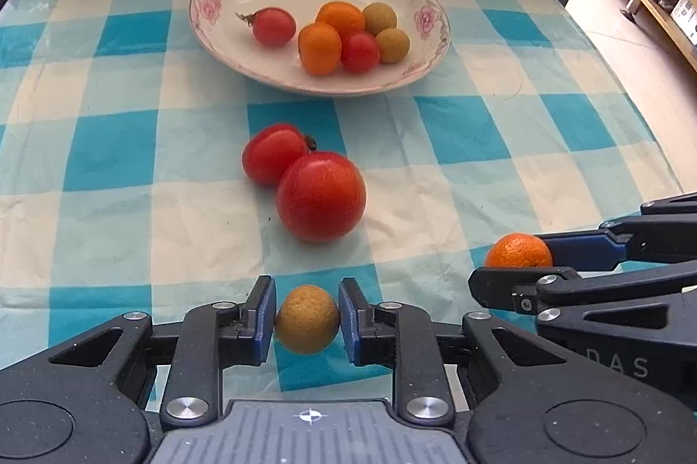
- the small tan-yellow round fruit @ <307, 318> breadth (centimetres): 2
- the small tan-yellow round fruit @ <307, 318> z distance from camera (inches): 5
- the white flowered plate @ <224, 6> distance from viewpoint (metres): 0.27
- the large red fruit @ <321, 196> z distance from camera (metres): 0.18
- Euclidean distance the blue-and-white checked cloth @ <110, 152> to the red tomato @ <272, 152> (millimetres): 99
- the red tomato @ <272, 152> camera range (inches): 8
